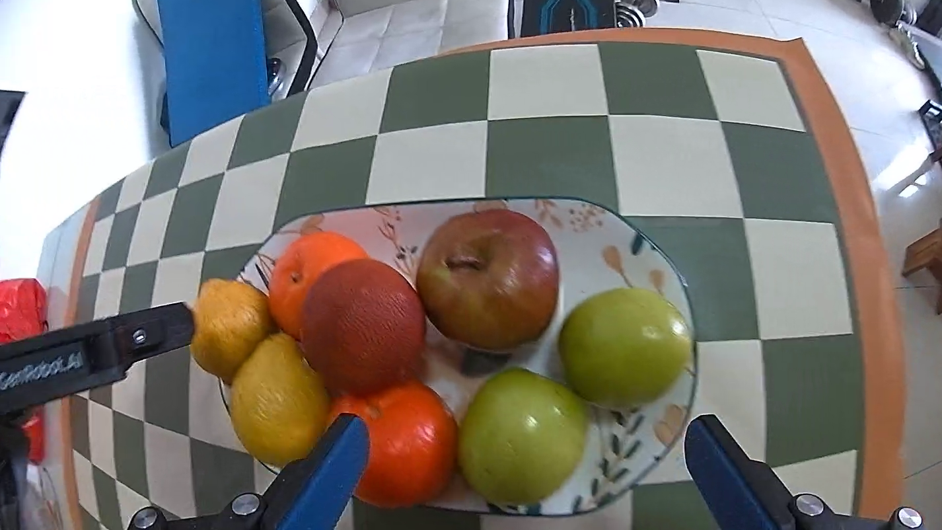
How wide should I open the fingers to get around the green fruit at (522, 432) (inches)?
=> 2.0 inches
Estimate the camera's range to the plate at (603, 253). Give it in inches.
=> 8.0 inches
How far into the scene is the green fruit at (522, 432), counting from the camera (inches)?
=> 6.0 inches
